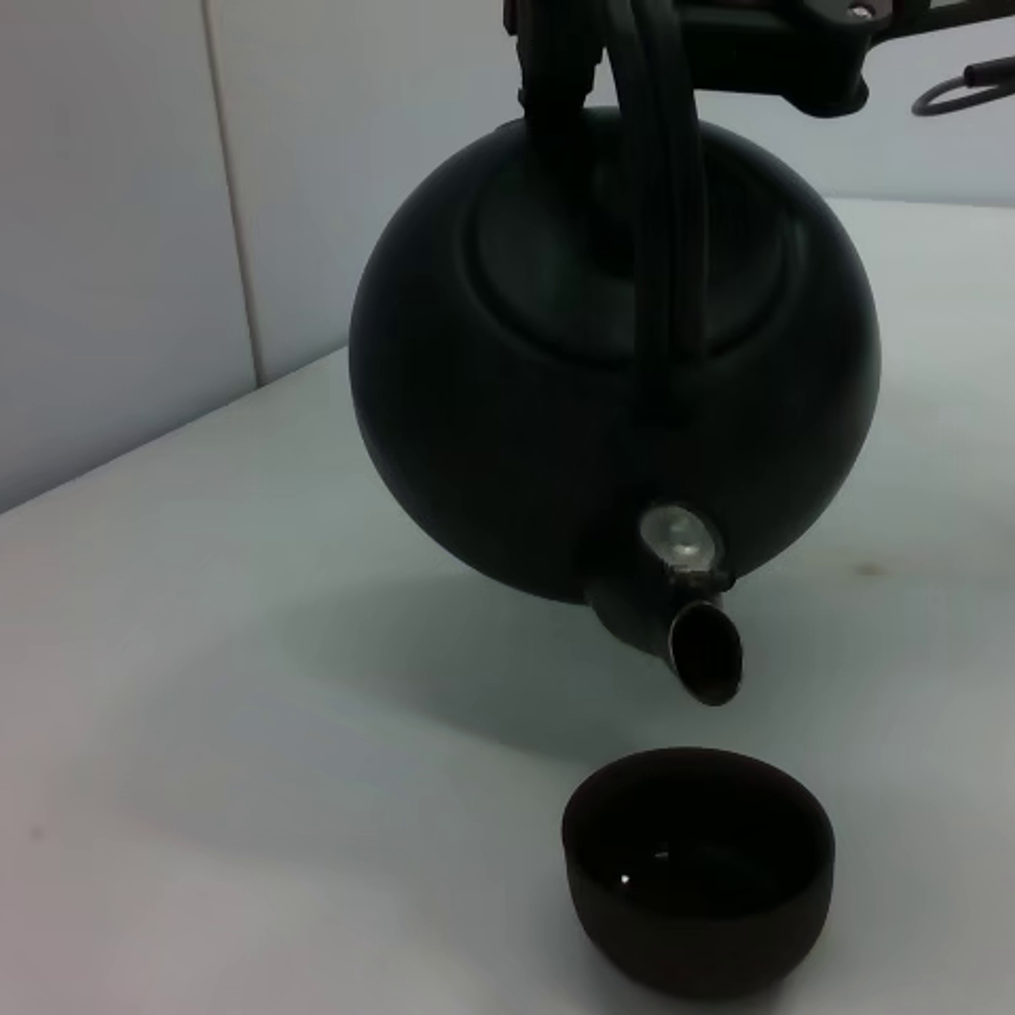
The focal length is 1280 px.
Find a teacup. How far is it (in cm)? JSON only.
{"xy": [694, 868], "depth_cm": 26.6}
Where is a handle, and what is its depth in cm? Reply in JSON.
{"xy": [658, 191], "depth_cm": 23.0}
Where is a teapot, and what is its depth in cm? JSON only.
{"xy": [616, 404], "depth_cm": 25.3}
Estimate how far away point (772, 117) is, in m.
0.799
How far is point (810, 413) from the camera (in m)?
0.260
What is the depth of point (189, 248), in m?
0.516
